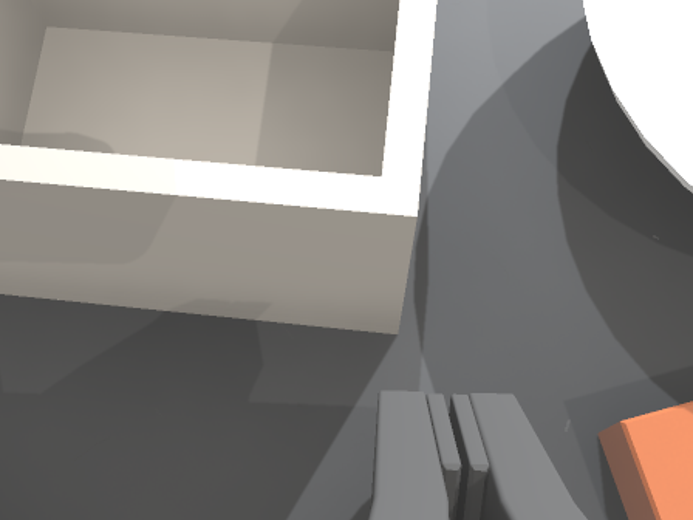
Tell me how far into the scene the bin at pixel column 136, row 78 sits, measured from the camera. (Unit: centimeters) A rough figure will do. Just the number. 27
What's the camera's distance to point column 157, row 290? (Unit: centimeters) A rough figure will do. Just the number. 23
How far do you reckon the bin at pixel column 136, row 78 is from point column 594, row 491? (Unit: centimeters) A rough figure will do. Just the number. 17
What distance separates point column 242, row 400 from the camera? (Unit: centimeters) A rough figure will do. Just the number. 24
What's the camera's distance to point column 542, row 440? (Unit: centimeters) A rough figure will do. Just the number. 24
